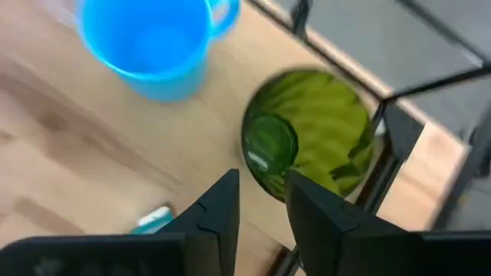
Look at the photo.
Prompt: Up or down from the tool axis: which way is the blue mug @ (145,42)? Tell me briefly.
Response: You'd move up.

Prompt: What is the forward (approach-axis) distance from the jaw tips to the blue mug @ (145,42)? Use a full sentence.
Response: Depth-wise, along the approach, the blue mug @ (145,42) lies in front of the fingers by 15.6 cm.

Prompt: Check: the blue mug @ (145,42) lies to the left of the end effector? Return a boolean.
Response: True

